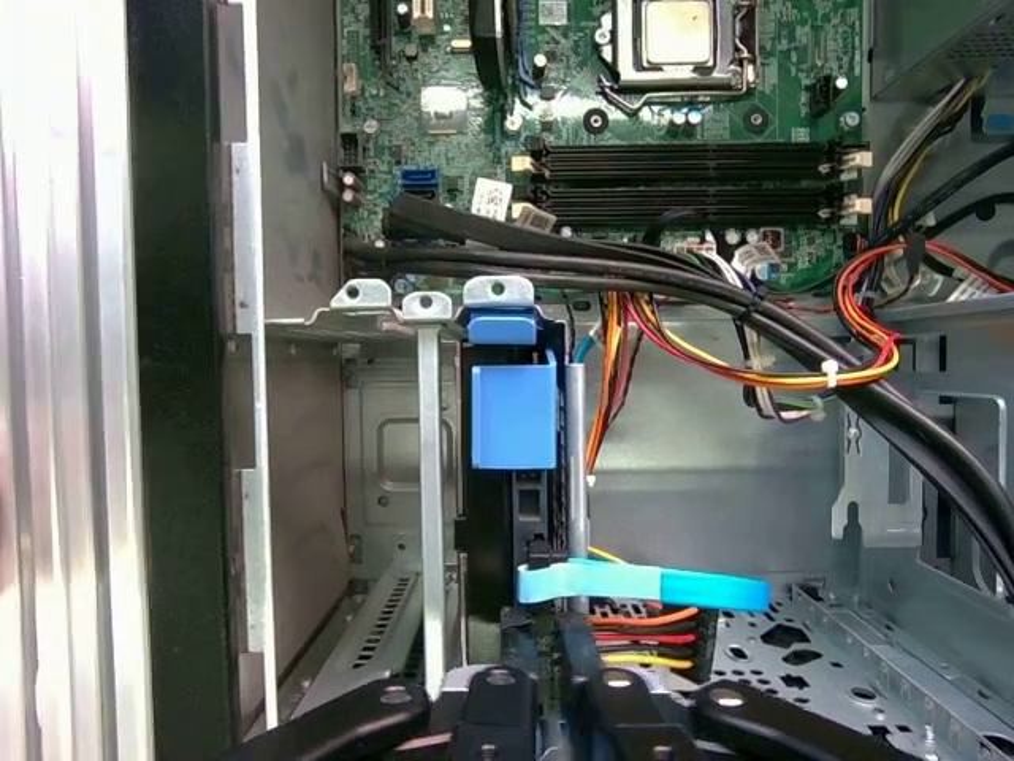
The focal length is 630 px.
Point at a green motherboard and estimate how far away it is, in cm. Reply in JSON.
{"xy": [417, 107], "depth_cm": 29.3}
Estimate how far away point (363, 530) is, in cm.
31.3
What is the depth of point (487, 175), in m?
0.294
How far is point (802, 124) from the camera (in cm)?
29.2
